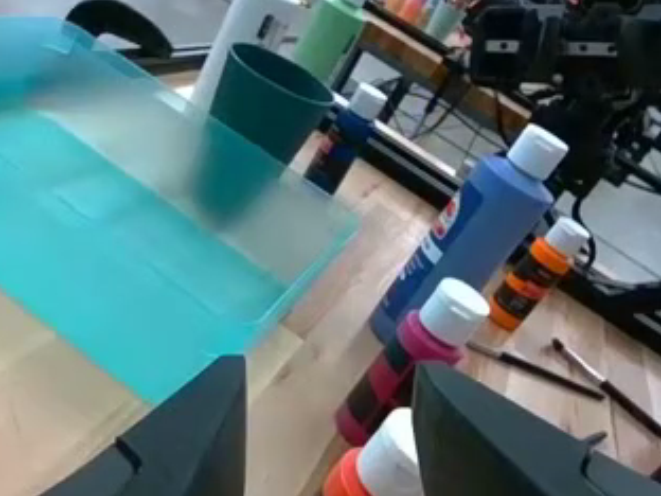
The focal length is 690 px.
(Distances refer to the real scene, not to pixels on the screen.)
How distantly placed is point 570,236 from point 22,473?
0.442 m

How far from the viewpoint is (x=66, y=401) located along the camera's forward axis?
29.4cm

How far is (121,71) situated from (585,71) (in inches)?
13.11

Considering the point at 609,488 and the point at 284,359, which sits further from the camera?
the point at 284,359

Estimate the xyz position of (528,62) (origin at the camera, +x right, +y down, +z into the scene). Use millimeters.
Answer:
(141, -133, 515)

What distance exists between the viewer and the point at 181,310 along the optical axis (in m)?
0.304

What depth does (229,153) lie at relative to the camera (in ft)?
1.536

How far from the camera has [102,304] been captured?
0.317 m

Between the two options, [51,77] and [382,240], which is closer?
[51,77]

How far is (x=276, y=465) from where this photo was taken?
1.083 feet

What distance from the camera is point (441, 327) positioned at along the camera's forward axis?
332 mm

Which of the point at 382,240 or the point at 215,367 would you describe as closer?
the point at 215,367

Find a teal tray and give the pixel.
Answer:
[70,187]

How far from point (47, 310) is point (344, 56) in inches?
17.51

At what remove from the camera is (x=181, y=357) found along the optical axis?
31.5cm

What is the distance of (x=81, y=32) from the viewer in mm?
468

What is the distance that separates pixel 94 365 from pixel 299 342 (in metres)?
0.145

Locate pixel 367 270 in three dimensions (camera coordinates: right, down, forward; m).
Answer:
(0.029, 0.019, 0.569)
